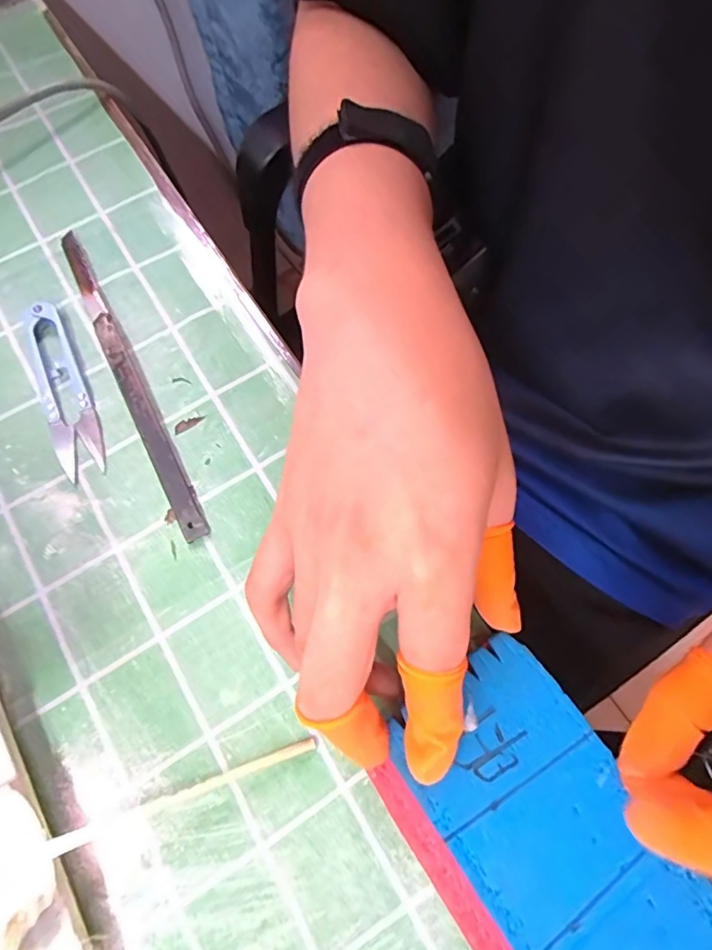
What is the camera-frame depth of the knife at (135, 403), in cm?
27.4
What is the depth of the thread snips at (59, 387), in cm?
27.1
